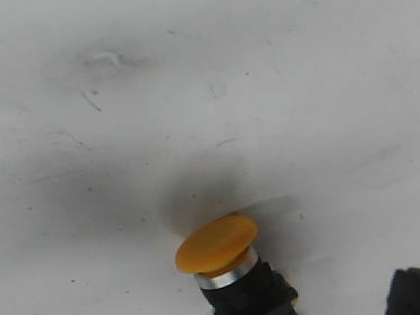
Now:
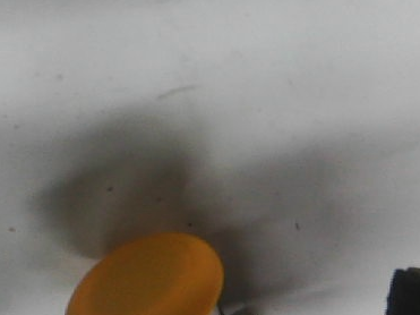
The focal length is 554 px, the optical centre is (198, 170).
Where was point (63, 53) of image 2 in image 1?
[169, 125]
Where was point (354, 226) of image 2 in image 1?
[336, 216]
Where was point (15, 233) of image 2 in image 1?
[145, 222]
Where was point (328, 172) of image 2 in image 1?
[315, 183]
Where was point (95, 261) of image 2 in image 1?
[187, 239]
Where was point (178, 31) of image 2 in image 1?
[225, 111]
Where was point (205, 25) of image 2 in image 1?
[238, 107]
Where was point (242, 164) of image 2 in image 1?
[265, 180]
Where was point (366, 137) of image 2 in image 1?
[334, 162]
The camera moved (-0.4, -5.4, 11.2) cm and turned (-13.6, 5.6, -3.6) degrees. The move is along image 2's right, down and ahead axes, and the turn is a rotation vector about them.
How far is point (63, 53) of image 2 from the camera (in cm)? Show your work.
Same point in image 1: (169, 125)
Lens distortion: small
With the camera's turn undone = (169, 125) rotated by (13.6, -5.6, 3.6) degrees = (119, -17)
Parallax in y = -17 - 53 = -70 px
Pixels from centre = -17 - 170 = -187 px
Depth = (focal length * move down - pixels from centre * move ahead) / parallax = (554 * (-5.4) - (-187) * 11.2) / (-70) = (-2991.6 - (-2094.4)) / (-70) = -897.2 / (-70) = 12.8 cm
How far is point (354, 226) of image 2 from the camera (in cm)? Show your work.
Same point in image 1: (336, 216)
Lens distortion: small
With the camera's turn undone = (336, 216) rotated by (13.6, -5.6, 3.6) degrees = (281, 91)
Parallax in y = 91 - 226 = -135 px
Pixels from centre = 91 - 170 = -79 px
Depth = (focal length * move down - pixels from centre * move ahead) / parallax = (554 * (-5.4) - (-79) * 11.2) / (-135) = (-2991.6 - (-884.8)) / (-135) = -2106.8 / (-135) = 15.6 cm
